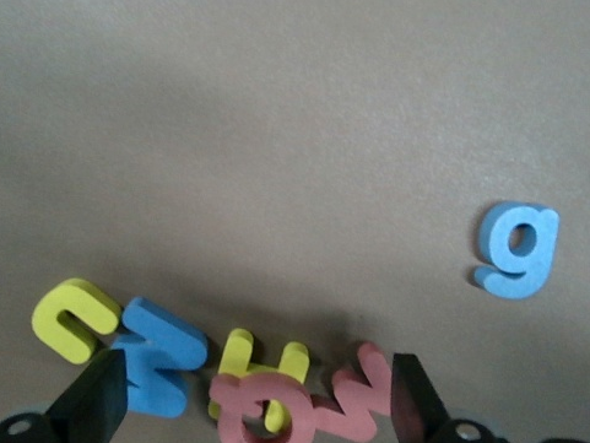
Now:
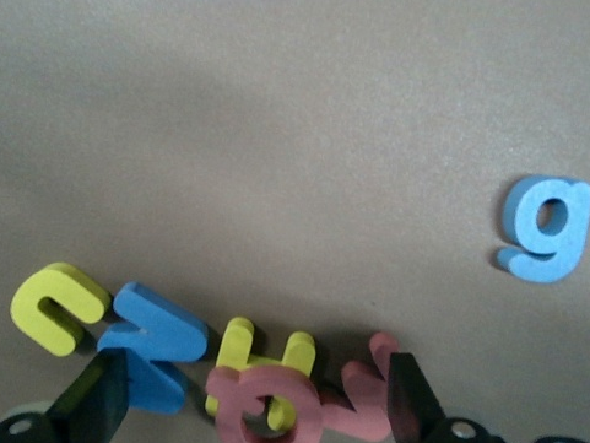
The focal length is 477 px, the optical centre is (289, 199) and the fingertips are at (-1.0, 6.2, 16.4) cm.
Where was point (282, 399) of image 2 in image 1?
[279, 403]
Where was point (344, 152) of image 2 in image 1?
[335, 180]
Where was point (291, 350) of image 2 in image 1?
[286, 358]
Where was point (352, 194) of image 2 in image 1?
[342, 217]
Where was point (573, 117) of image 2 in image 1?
[542, 149]
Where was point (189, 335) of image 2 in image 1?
[191, 346]
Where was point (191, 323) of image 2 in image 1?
[193, 334]
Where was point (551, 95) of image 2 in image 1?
[522, 129]
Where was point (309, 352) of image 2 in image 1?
[303, 361]
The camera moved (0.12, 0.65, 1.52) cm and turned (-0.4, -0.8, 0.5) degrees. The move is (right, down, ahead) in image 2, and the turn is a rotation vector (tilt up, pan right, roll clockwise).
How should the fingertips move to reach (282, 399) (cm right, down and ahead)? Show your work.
In image 1: (279, 403)
Lens distortion: small
Corrected for the turn = (279, 403) rotated by (0.4, 0.8, -0.5) degrees = (287, 399)
Disparity in x = 287 - 282 = 5 px, too small to triangulate
Estimated depth: about 14.7 cm
Right of the camera = (x - centre x) * depth / focal length = (282 - 289) * 14.7 / 477 = -0.2 cm
Down from the camera = (y - centre y) * depth / focal length = (399 - 199) * 14.7 / 477 = 6.2 cm
Offset = (right, down, depth) - fingertips = (-0.2, 6.2, 14.7) - (-1.0, 6.2, 16.4) = (0.8, 0.0, -1.7) cm
Between the fingers? yes
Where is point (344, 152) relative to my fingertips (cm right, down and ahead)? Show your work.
In image 1: (335, 180)
Lens distortion: small
Corrected for the turn = (335, 180) rotated by (0.4, 0.8, -0.5) degrees = (342, 176)
Disparity in y = 176 - 152 = 24 px
Pixels from centre = 176 - 199 = -23 px
Depth = (focal length * move down - pixels from centre * move ahead) / disparity = (477 * 0.65 - (-23) * 1.52) / 24 = (310.05 - (-34.96)) / 24 = 345.01 / 24 = 14.4 cm
Right of the camera = (x - centre x) * depth / focal length = (344 - 289) * 14.4 / 477 = 1.7 cm
Down from the camera = (y - centre y) * depth / focal length = (152 - 199) * 14.4 / 477 = -1.4 cm
Offset = (right, down, depth) - fingertips = (1.7, -1.4, 14.4) - (-1.0, 6.2, 16.4) = (2.7, -7.6, -2.0) cm
Between the fingers? no
